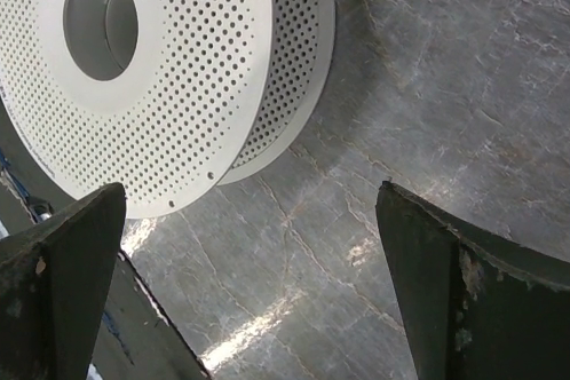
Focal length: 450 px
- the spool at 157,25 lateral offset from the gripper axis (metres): left 0.040
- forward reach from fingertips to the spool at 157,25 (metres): 0.086
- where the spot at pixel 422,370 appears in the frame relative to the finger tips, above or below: below
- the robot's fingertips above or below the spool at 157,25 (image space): below
